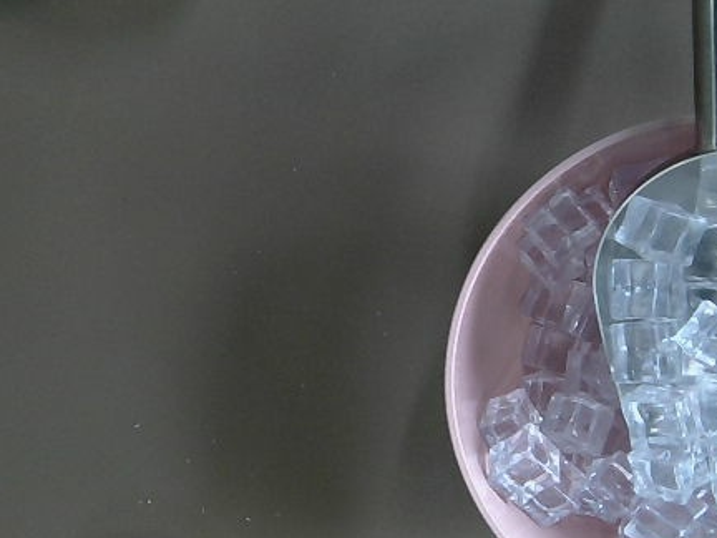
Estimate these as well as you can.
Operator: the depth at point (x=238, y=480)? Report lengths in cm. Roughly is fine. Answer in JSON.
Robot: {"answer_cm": 39}
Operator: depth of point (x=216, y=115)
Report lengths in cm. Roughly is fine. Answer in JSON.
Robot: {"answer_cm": 40}
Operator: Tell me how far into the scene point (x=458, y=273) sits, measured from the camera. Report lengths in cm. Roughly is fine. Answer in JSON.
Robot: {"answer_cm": 39}
